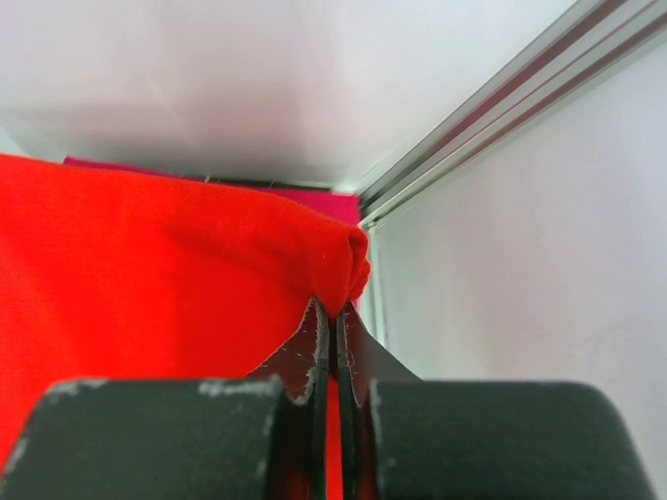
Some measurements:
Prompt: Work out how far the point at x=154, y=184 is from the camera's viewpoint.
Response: 18.4 centimetres.

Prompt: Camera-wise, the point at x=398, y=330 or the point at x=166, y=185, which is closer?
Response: The point at x=166, y=185.

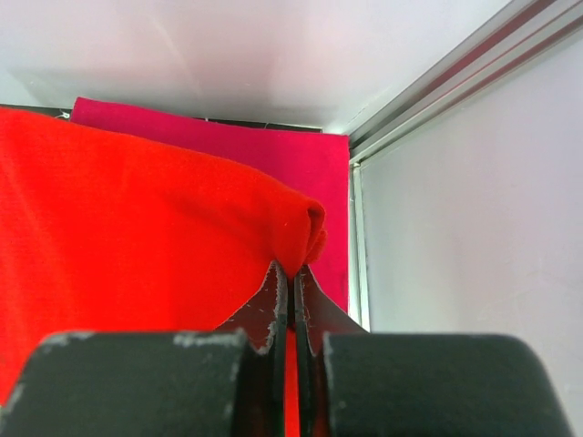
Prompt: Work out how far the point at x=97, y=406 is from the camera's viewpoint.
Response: 3.0 centimetres.

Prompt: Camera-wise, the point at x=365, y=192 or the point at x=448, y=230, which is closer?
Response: The point at x=448, y=230.

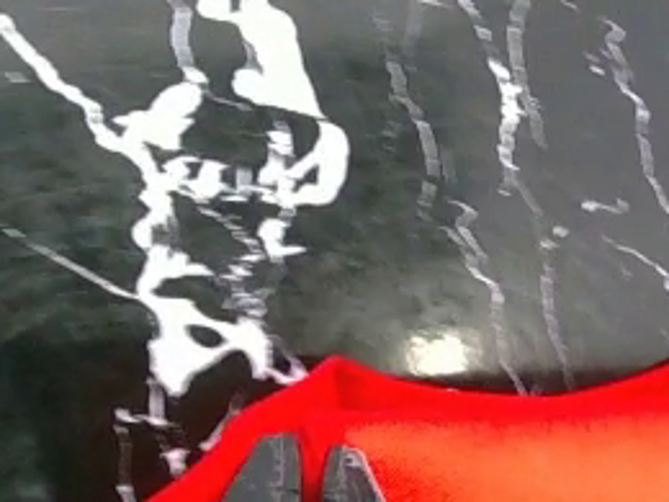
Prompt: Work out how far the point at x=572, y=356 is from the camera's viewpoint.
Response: 27.0 centimetres.

